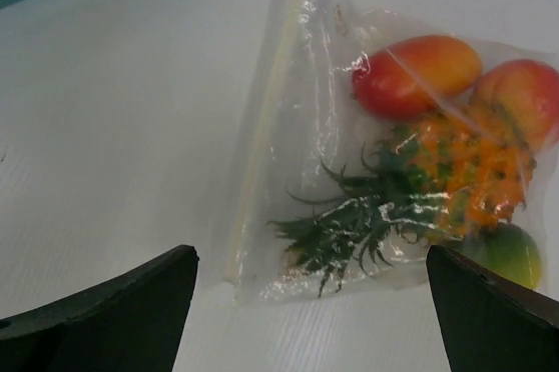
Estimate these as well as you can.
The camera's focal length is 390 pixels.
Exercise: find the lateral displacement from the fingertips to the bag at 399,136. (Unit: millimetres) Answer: 65 millimetres to the right, more or less.
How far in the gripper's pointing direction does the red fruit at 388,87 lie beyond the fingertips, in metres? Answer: Approx. 0.175 metres.
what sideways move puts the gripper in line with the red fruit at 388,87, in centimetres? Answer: Should be 5.5 centimetres to the right.
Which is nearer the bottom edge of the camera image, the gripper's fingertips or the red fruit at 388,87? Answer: The gripper's fingertips are closer to the bottom edge than the red fruit at 388,87.
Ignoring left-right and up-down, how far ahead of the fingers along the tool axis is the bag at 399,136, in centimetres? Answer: About 15.1 centimetres along the axis.
